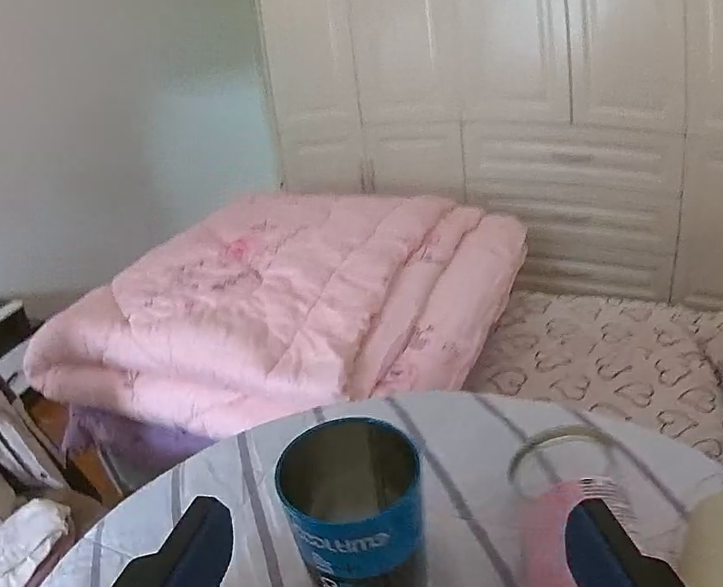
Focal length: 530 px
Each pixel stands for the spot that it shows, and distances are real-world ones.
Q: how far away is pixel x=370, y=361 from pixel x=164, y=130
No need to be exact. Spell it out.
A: two hundred thirty-eight centimetres
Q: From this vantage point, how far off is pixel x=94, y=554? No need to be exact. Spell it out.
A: thirty-one centimetres
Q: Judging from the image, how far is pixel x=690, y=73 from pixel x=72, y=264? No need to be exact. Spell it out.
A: two hundred sixty-eight centimetres
